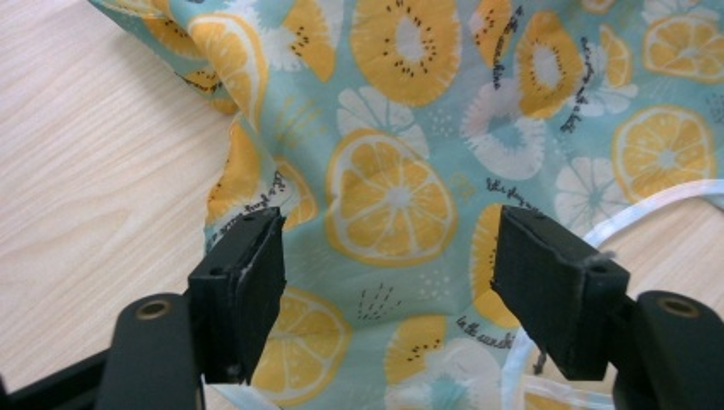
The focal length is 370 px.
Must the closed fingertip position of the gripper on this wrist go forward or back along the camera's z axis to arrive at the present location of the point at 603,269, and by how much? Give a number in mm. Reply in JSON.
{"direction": "back", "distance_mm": 44}

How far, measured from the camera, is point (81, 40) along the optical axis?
0.24 m

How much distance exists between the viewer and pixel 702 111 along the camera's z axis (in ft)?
0.61

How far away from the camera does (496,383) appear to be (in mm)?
152

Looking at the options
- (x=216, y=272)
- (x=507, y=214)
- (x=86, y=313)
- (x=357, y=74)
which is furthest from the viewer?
(x=86, y=313)

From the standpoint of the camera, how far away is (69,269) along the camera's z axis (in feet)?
0.61

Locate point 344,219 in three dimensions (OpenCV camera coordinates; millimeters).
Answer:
(-7, 5, 137)

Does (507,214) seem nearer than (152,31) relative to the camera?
Yes

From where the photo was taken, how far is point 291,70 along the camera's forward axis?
0.12 metres

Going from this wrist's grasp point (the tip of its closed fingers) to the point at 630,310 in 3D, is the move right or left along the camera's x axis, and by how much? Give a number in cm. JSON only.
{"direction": "right", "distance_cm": 4.0}

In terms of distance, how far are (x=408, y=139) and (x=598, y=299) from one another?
9.1 cm

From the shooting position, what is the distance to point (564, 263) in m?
0.07

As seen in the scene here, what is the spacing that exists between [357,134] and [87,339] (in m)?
0.16

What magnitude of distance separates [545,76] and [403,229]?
99mm

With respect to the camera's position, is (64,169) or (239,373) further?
(64,169)

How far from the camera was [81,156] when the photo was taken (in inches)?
8.28

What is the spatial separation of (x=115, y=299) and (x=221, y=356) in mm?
144

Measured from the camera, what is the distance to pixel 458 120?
0.15 m

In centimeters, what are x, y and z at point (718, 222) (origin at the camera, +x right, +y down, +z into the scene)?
(17.2, 0.8, 17.7)

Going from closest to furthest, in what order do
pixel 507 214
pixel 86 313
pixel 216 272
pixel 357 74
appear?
pixel 216 272 < pixel 507 214 < pixel 357 74 < pixel 86 313

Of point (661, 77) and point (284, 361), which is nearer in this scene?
point (284, 361)

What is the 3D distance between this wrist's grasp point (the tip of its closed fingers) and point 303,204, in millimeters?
39

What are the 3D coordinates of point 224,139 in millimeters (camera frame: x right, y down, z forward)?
(-78, -38, 210)

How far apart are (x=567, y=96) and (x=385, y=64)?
0.10 meters

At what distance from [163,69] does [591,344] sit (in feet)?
0.86

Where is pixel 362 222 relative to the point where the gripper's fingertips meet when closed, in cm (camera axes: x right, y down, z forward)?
(-0.9, -0.1, 2.7)

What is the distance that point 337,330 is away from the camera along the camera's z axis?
0.499 feet
